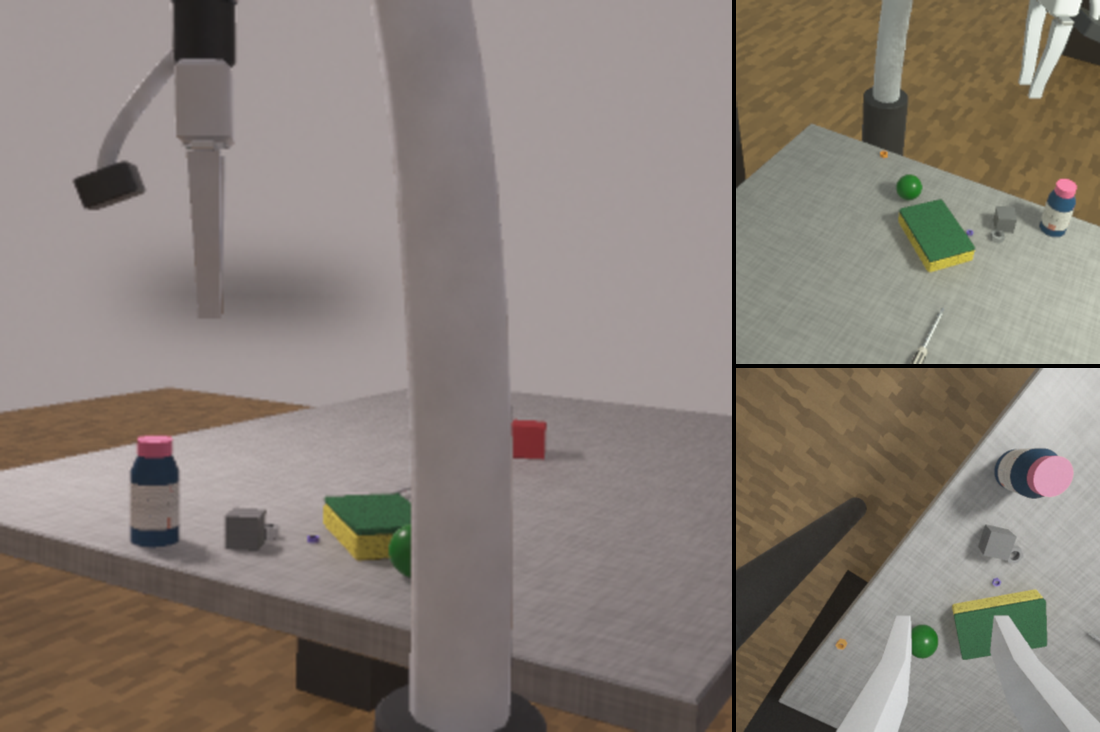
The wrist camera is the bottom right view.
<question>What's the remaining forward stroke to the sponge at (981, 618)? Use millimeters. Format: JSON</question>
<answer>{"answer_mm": 181}</answer>
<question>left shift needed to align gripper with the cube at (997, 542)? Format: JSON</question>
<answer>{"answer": false}</answer>
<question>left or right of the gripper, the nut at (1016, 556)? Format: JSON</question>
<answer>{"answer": "right"}</answer>
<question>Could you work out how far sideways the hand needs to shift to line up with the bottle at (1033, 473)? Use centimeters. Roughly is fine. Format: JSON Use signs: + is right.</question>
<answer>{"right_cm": 7}</answer>
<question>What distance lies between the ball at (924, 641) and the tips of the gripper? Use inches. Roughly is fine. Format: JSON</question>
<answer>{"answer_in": 9}</answer>
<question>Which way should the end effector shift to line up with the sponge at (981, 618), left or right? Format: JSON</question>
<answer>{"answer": "right"}</answer>
